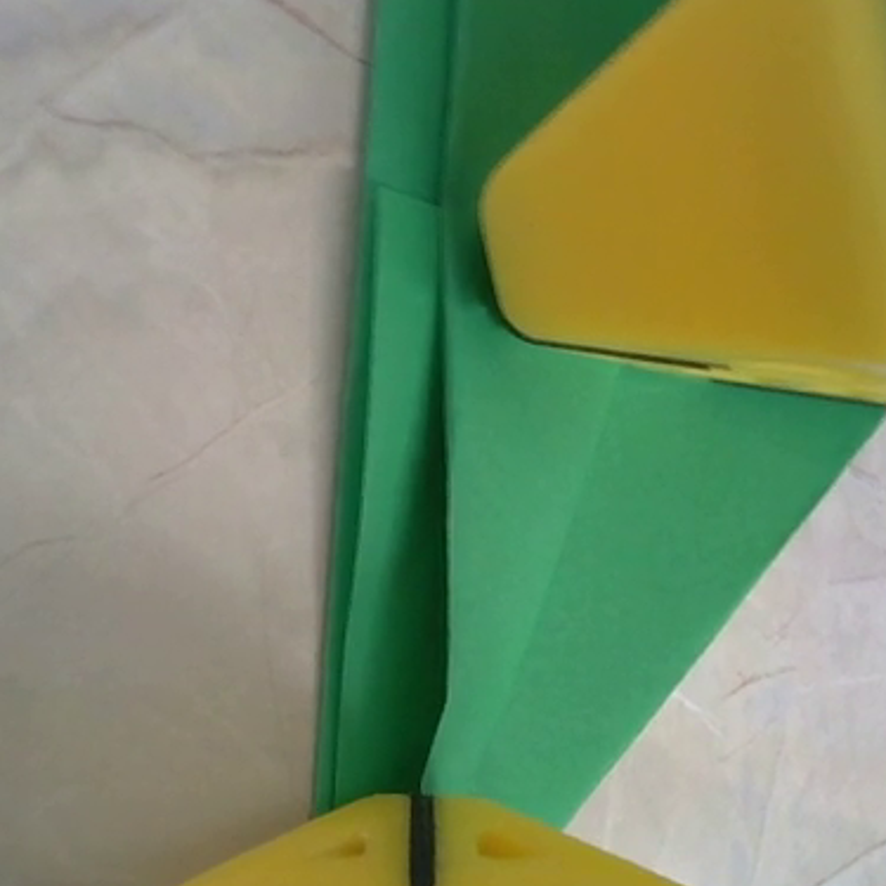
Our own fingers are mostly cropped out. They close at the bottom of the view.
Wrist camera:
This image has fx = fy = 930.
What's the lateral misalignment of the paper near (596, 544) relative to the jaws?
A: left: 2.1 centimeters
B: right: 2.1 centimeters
B
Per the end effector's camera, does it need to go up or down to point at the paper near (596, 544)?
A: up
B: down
A
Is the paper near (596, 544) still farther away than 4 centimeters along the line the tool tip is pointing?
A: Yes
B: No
B
